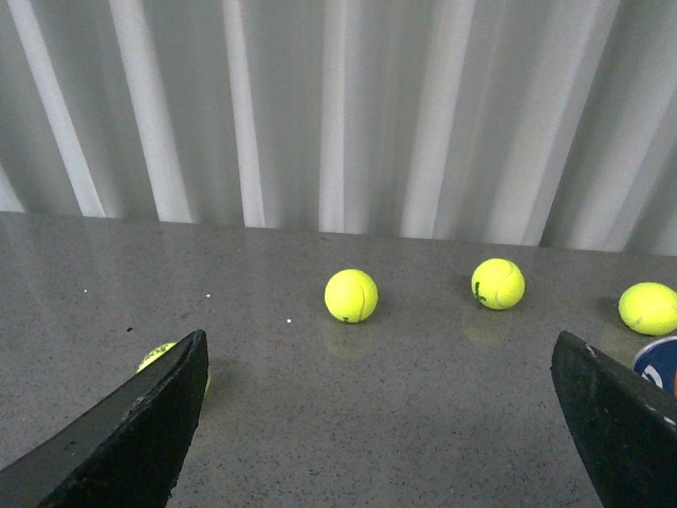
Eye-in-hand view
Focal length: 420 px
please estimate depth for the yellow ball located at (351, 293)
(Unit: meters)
The range from the camera to the yellow ball located at (351, 293) is 0.515m.
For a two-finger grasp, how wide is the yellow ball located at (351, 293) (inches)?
The true width of the yellow ball located at (351, 293) is 2.5in.
